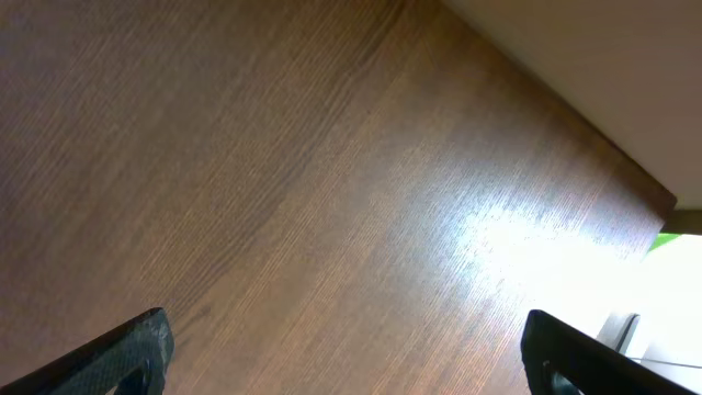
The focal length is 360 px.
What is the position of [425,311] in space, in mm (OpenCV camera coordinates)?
(79, 118, 365)

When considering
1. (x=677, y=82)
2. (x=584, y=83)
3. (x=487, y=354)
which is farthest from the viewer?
(x=487, y=354)

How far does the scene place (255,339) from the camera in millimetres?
337

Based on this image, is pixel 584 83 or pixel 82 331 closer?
pixel 82 331

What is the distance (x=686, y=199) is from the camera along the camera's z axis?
1.327 ft

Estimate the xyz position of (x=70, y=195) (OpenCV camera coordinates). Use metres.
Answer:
(-0.241, 0.000, 0.306)

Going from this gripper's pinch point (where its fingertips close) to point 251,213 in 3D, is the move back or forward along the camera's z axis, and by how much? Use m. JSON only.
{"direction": "forward", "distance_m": 0.238}

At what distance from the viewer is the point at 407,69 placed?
353 mm

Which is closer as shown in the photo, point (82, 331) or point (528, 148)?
point (82, 331)

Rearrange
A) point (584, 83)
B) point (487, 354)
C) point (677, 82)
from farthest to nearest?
point (487, 354) → point (584, 83) → point (677, 82)

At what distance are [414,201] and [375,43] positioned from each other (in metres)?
0.160

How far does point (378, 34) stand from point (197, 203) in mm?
236

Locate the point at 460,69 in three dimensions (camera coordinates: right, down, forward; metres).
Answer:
(0.115, -0.130, 0.363)

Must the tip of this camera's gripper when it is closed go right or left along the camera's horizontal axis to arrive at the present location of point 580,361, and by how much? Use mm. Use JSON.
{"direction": "right", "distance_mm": 48}

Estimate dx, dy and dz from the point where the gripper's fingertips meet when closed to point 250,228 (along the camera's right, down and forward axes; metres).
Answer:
(-0.091, -0.005, 0.238)

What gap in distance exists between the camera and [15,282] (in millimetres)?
302

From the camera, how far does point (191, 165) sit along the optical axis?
1.057 ft

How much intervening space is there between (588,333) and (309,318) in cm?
31.5

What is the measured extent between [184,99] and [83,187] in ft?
0.380

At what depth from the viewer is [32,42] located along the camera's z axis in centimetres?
29.8

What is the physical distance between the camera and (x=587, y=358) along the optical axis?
7.0 centimetres

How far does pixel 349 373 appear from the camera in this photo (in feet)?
1.160

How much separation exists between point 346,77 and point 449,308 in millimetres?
256

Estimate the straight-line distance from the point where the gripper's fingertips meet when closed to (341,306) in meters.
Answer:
0.266

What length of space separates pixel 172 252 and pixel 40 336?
0.130 m

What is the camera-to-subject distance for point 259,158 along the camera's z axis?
33.2 cm

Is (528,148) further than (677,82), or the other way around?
(528,148)
